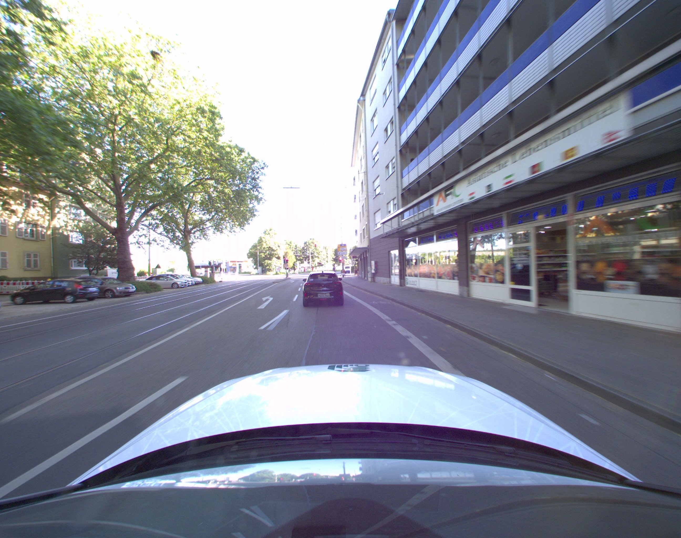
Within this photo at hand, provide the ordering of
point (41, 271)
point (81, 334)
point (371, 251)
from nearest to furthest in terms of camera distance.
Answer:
1. point (81, 334)
2. point (371, 251)
3. point (41, 271)

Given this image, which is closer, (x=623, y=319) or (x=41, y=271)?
(x=623, y=319)

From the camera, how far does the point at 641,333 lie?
4.55 m

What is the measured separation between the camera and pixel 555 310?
674cm

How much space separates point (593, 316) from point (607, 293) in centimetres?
59

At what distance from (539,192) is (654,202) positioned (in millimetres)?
2271

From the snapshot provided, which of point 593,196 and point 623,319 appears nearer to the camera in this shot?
point 623,319

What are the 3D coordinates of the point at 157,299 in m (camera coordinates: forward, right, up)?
(15.21, -11.19, -1.87)

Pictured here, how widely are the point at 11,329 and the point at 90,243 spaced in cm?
2733

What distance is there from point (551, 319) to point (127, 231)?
2853 centimetres

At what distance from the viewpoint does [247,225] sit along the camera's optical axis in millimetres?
37681

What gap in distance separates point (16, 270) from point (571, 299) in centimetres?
4027

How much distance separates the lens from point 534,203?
7248 mm

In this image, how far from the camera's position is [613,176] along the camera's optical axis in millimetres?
5280

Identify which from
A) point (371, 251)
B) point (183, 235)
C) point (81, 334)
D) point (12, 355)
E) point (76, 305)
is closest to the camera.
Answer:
point (12, 355)

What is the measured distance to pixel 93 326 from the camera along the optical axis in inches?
294

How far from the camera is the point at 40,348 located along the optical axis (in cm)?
541

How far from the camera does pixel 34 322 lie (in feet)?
28.5

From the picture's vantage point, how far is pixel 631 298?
16.9ft

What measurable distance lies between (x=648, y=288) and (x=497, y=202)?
12.8ft

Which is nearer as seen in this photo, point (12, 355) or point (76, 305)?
point (12, 355)

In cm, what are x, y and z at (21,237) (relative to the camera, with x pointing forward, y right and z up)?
(2427, -3084, 278)

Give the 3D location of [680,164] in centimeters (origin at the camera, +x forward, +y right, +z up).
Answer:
(435, 572, 174)
